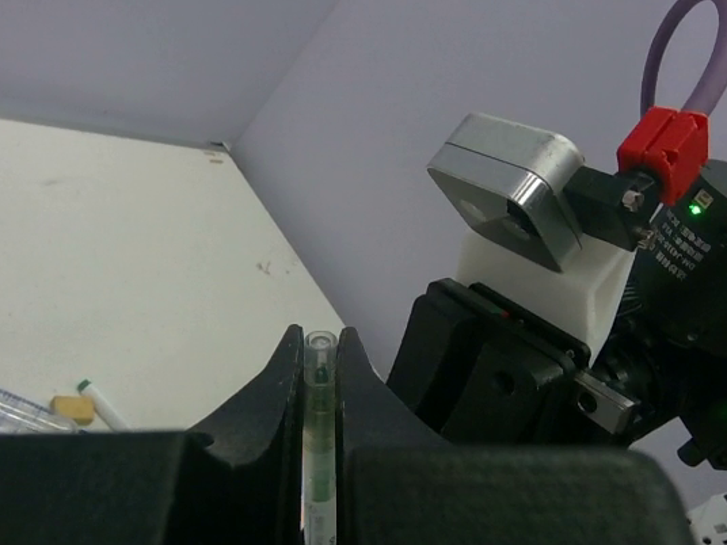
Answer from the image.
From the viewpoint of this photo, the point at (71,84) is 68.7 cm away.
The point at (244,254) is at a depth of 77.6 cm.
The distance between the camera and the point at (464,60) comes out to 76.6 cm.
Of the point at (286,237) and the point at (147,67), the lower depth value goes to the point at (147,67).
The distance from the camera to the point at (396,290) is 83.7 cm.
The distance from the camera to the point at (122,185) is 68.9 cm.
